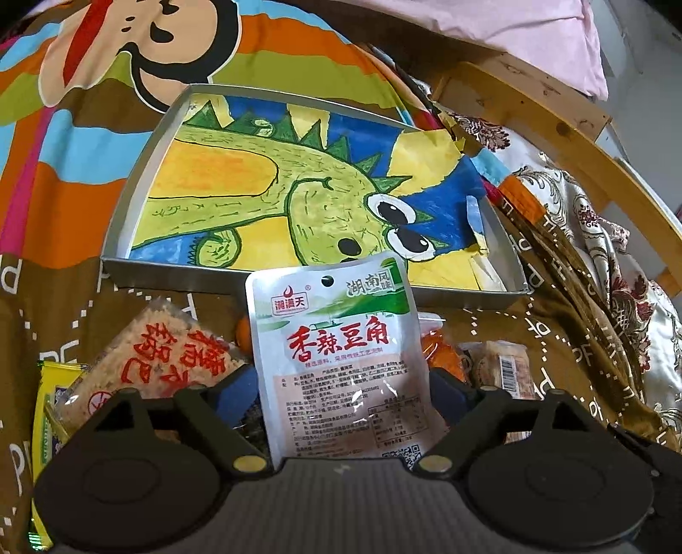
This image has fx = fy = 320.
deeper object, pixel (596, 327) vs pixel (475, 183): Pixel (475, 183).
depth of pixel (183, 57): 27.0 cm.
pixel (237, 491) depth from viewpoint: 4.8 cm.
